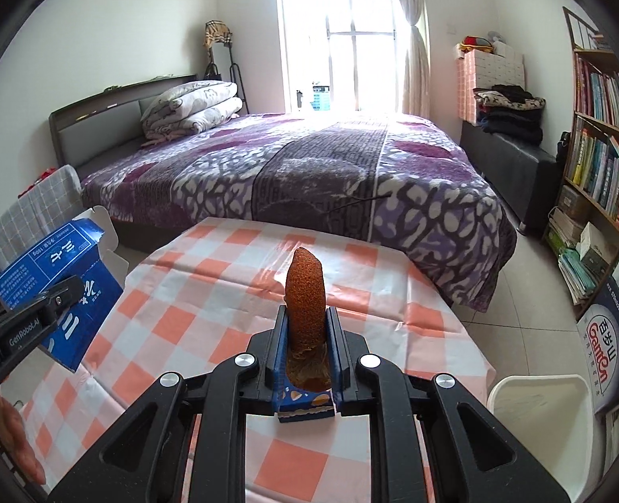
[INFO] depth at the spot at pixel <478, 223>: 38 cm
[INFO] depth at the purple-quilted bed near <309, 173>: 49 cm
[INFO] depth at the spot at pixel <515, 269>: 69 cm
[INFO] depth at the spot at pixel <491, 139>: 113 cm
